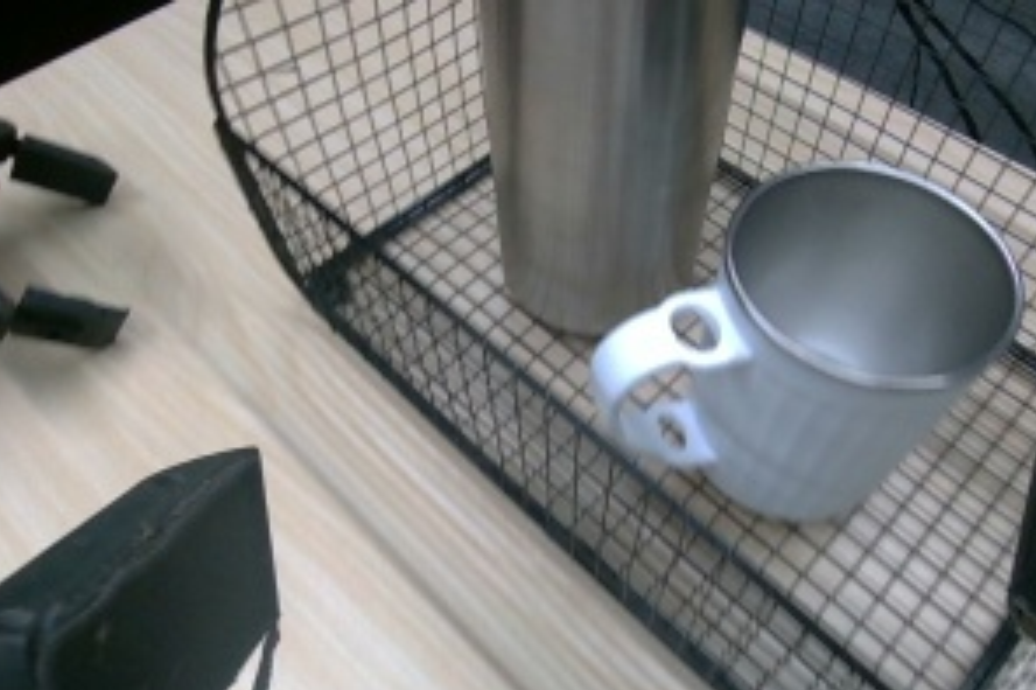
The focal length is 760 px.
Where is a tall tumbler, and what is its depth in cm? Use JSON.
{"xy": [607, 68], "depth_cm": 22.4}
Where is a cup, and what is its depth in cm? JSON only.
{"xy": [855, 316], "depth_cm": 27.9}
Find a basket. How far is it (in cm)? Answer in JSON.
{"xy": [817, 586], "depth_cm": 28.5}
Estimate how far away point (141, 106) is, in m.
0.430
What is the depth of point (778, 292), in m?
0.279
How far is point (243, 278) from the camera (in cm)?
36.5
